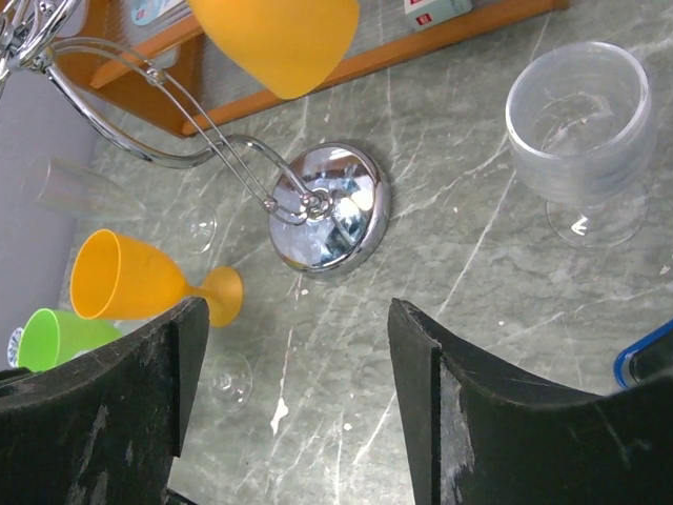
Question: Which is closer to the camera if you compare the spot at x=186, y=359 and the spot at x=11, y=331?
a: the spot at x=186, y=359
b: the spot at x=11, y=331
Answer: a

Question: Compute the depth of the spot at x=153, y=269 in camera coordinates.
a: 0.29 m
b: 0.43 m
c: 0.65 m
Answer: b

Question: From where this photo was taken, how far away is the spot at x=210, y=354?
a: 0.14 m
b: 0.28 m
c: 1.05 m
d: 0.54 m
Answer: d

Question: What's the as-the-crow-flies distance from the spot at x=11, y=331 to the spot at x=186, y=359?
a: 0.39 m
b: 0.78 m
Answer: b

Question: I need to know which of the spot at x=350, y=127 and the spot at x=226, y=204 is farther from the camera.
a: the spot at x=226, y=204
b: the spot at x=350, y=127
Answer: a

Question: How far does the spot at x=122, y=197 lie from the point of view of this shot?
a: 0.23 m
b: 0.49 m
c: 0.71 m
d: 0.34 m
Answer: b

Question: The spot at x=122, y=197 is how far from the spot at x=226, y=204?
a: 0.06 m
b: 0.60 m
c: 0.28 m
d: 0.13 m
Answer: d

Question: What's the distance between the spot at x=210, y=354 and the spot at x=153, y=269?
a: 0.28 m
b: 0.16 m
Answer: b

